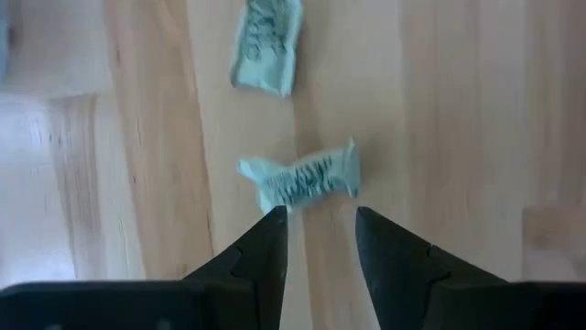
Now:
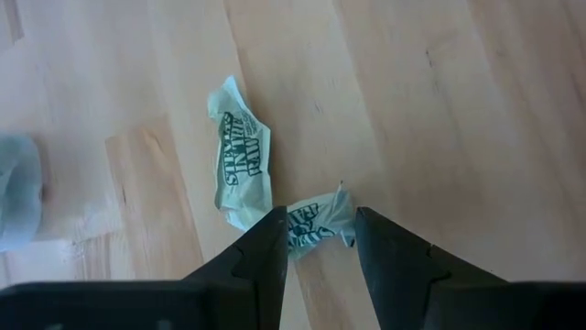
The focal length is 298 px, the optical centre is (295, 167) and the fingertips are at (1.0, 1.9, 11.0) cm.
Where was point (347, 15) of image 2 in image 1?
out of view
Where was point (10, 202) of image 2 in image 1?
out of view
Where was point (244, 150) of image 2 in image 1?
[271, 24]
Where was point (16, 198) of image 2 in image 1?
out of view
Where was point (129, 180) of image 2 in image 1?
[126, 39]
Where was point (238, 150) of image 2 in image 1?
[265, 22]
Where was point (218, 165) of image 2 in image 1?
[240, 33]
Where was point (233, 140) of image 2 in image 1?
[260, 8]
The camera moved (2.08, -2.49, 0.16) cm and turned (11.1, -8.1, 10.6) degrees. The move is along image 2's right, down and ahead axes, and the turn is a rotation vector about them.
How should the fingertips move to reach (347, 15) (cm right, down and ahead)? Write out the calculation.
Match in image 1: out of view, so can't triangulate
Depth ≈ 11.7 cm
Right of the camera = (x - centre x) · depth / focal length = (347 - 295) · 11.7 / 298 = 2.0 cm
Down from the camera = (y - centre y) · depth / focal length = (15 - 167) · 11.7 / 298 = -6.0 cm
Offset = (right, down, depth) - fingertips = (2.0, -6.0, 11.7) - (1.0, 1.9, 11.0) = (1.0, -7.9, 0.7) cm
Would the fingertips close on that exact spot? no
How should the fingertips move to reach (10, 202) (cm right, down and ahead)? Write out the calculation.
Match in image 1: out of view, so can't triangulate
Depth ≈ 15.8 cm
Right of the camera ≈ -15.3 cm
Down from the camera ≈ 1.8 cm
Offset = (right, down, depth) - fingertips = (-15.3, 1.8, 15.8) - (1.0, 1.9, 11.0) = (-16.3, -0.1, 4.8) cm
Would the fingertips close on that exact spot? no
